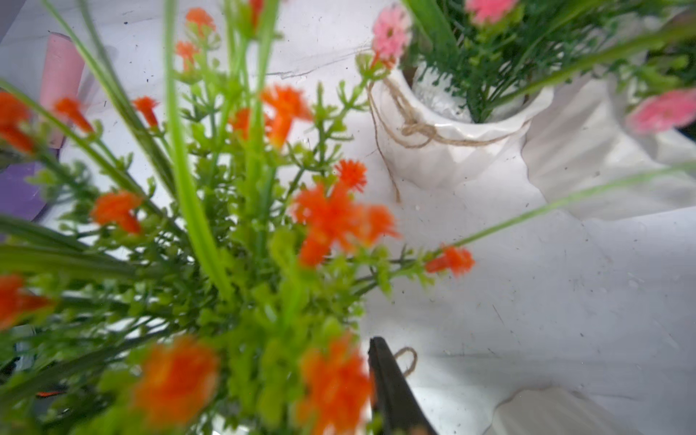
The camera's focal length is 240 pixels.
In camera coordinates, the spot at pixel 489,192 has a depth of 18.5 cm.
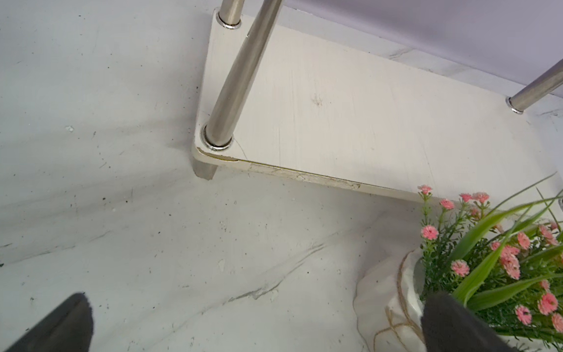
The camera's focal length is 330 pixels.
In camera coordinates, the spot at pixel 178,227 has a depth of 32.2 cm.
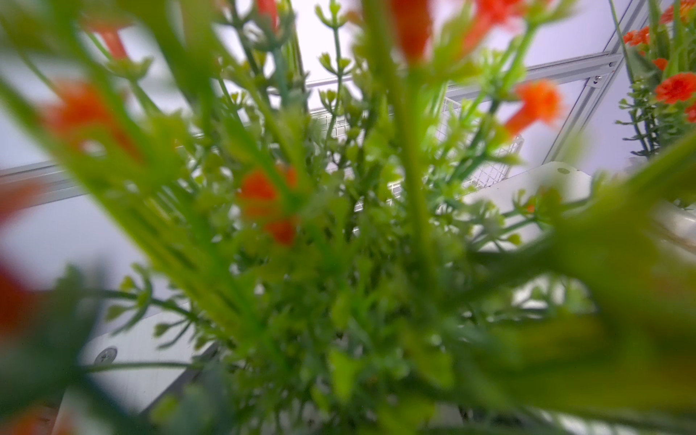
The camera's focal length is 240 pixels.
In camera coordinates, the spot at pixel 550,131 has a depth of 57.3 cm.
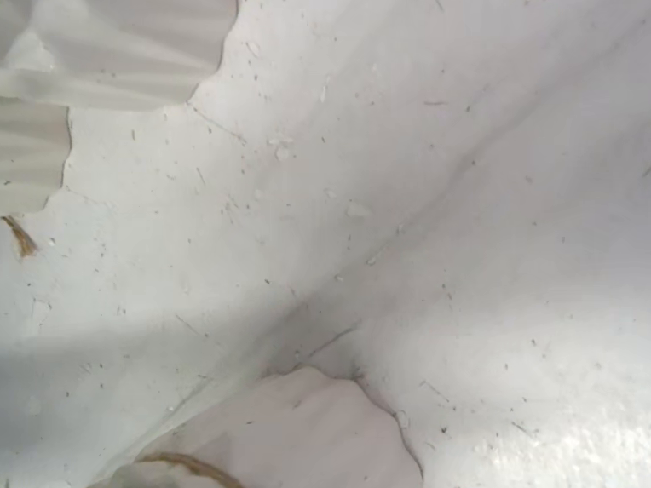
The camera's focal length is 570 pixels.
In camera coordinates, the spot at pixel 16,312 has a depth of 32.9 cm.
